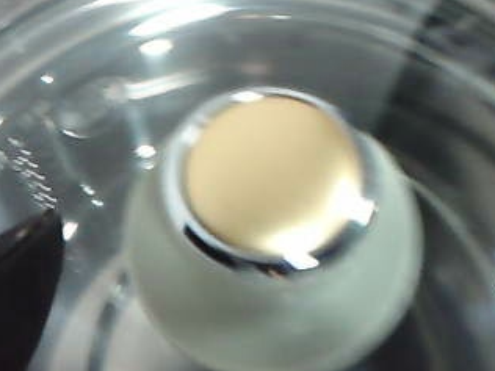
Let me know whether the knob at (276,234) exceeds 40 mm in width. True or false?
true
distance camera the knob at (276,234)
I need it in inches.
Approximately 6.1 in.
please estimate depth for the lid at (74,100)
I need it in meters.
Around 0.244 m.
